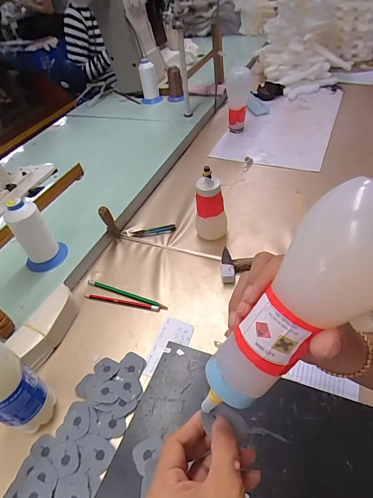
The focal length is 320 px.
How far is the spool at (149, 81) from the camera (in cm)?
112.6
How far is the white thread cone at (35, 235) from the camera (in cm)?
58.8
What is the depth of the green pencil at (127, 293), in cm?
57.7
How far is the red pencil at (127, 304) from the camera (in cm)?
56.3
